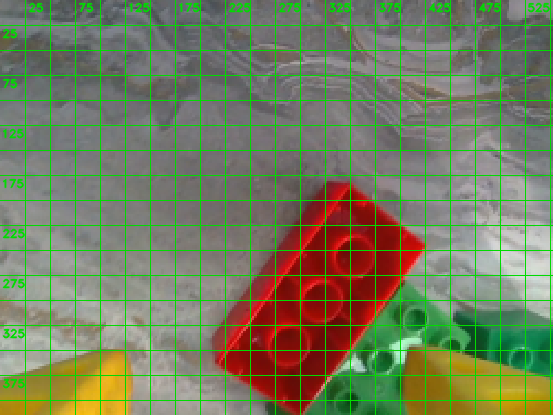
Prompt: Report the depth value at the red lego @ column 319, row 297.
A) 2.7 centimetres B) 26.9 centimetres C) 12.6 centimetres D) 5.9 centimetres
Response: C

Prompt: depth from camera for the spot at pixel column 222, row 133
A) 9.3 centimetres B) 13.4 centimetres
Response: B

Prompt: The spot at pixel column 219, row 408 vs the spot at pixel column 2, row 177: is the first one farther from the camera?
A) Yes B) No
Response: A

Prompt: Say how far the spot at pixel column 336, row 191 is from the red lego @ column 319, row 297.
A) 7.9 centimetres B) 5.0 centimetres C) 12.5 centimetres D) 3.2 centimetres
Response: D

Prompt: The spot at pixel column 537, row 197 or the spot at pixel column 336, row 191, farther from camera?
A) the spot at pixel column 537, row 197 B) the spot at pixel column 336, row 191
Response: A

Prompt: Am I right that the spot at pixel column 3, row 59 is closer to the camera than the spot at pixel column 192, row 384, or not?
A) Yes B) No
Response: A

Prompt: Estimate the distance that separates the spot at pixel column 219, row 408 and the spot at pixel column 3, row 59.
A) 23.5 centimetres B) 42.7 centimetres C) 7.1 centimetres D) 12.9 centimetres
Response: D

